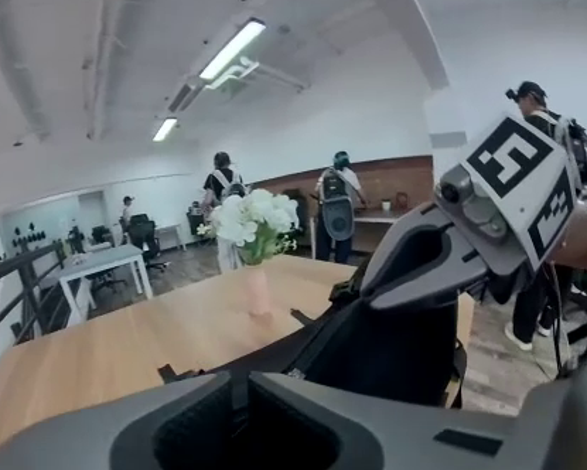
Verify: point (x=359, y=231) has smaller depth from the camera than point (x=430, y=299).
No.
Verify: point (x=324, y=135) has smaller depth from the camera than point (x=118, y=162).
Yes.
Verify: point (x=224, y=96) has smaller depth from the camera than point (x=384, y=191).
No.
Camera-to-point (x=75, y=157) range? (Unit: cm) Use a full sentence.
Seen from the camera, point (x=75, y=157) lies at a depth of 326 cm.
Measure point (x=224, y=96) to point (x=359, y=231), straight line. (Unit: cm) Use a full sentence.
Point (x=224, y=96) and point (x=359, y=231) are 339 cm apart.
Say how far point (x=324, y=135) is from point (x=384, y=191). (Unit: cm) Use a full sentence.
The segment joining point (x=324, y=135) and point (x=384, y=191) has a length of 122 cm.
